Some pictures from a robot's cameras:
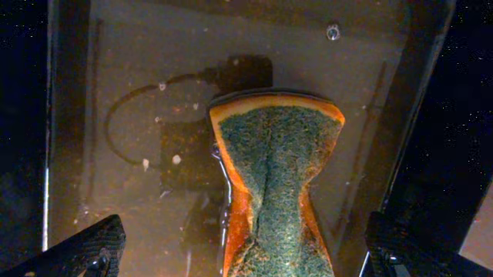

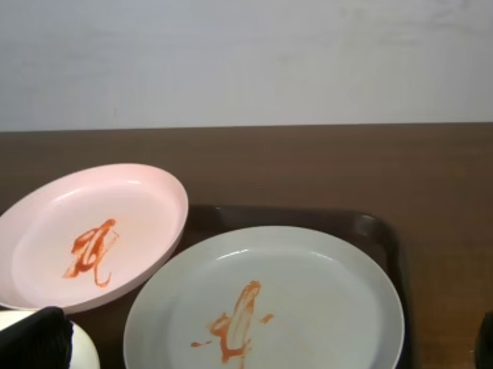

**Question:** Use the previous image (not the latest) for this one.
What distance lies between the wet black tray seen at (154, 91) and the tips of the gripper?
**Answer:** 0.074m.

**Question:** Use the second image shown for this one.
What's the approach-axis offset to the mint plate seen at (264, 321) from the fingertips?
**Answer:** 0.167m or so.

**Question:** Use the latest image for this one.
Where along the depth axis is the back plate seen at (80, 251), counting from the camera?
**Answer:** It's about 0.385m away.

